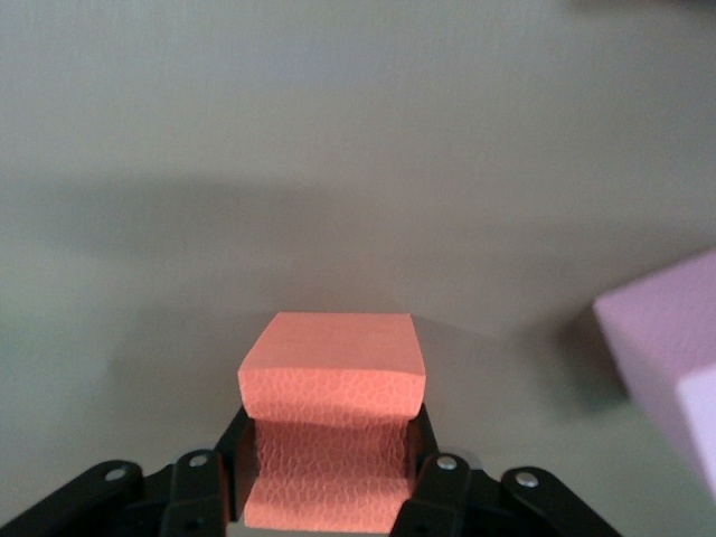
dist the orange block at pixel <333, 368> to point <276, 234>? Tell me briefly.

My estimate is 7.1cm.

Distance from camera to point <102, 97> minus distance to the pink block at pixel <671, 359>: what is it? Tell me briefly.

2.4cm.

How far off is point <37, 512> from whoever took this picture? Tell me briefly.

The camera is 9.3cm from point <37, 512>.

Between the orange block at pixel <333, 368> and point <276, 234>, which is nearer the lens? Tell me briefly.

The orange block at pixel <333, 368> is closer.

How distant is point <37, 512> from the pink block at pixel <671, 359>? Tell me briefly.

About 18.2cm, straight-line.

How much more remote from the camera is point <79, 406> than point <414, 165>? Tell me briefly.

4.9cm more distance.

